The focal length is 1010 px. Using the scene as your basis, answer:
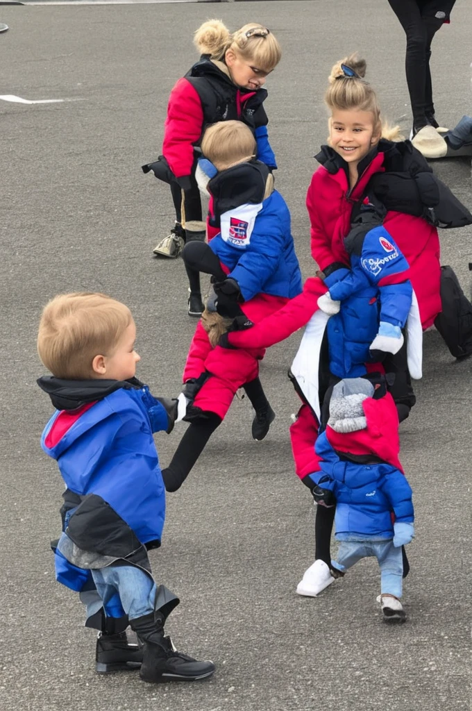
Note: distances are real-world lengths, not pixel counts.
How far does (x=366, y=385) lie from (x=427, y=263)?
5.60ft

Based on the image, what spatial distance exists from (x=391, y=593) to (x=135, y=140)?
293 inches

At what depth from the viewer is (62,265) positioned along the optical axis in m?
7.95

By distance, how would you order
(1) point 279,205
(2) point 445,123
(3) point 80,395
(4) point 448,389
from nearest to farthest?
(3) point 80,395 < (1) point 279,205 < (4) point 448,389 < (2) point 445,123

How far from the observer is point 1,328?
7098mm

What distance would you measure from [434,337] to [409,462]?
62.9 inches

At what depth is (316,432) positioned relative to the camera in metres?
4.61

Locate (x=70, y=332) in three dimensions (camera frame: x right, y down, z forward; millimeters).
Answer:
(-538, -73, 3291)

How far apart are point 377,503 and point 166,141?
3502 mm

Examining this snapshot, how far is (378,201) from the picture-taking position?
16.3 feet

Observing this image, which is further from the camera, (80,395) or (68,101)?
(68,101)

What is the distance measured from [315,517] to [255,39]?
278cm

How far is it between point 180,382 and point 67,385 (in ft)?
9.90

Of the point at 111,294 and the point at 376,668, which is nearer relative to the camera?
the point at 376,668

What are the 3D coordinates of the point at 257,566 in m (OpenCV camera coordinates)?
(0.09, 0.91, 4.39)

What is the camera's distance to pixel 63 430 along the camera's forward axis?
3.37m

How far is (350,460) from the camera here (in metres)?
3.87

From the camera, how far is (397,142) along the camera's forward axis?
5.05 metres

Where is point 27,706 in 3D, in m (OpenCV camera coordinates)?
(-0.72, 1.21, 3.49)

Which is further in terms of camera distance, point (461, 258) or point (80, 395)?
point (461, 258)

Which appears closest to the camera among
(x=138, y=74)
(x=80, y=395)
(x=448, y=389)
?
(x=80, y=395)

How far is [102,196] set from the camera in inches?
360

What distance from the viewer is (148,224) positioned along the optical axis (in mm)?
8609
